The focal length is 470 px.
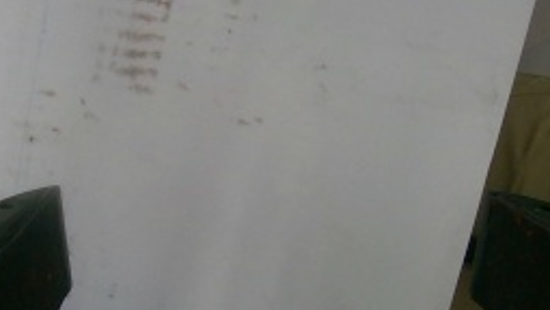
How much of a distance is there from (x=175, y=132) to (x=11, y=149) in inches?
4.55

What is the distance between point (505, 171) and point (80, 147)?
394mm

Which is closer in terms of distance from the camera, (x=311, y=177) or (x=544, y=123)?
(x=311, y=177)

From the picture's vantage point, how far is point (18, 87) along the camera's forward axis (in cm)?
30.9

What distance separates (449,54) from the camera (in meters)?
0.344

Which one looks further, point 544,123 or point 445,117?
point 544,123

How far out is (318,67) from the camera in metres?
0.335

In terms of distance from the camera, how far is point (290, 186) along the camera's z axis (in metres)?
0.333

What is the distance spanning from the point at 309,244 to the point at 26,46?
241mm

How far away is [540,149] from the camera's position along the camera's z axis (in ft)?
1.523

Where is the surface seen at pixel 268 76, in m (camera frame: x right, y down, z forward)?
(-0.005, -0.055, 0.331)

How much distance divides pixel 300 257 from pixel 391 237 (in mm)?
65

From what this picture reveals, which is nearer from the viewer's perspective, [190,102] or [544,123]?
[190,102]

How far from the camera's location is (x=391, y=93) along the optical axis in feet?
1.116

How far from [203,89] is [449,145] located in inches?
6.95

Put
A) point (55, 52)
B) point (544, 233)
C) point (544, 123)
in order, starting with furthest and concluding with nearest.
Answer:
point (544, 123) → point (55, 52) → point (544, 233)

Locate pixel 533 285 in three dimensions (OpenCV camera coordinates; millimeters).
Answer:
(43, 22, 82)

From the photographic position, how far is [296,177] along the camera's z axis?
1.094ft

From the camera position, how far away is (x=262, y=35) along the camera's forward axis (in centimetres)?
33.0

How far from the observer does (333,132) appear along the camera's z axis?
33.6 cm

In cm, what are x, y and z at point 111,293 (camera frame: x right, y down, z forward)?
(-11.7, 9.9, 31.8)

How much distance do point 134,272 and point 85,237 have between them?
43 mm

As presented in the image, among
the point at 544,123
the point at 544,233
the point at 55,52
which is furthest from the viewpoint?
the point at 544,123
